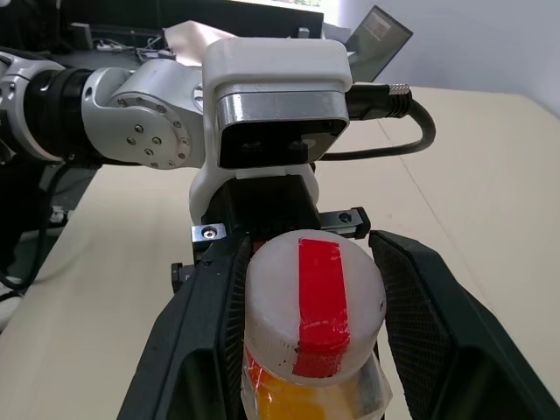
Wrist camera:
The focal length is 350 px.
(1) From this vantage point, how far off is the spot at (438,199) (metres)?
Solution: 0.419 m from the camera.
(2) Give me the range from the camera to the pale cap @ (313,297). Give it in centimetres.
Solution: 7.9 cm from the camera.
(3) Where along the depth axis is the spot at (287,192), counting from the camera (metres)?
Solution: About 0.139 m from the camera.
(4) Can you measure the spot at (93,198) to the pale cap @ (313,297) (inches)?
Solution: Around 14.2 in, point to point.
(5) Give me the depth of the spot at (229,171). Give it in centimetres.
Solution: 13.7 cm, roughly.
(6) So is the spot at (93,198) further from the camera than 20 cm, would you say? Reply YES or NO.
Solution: YES.
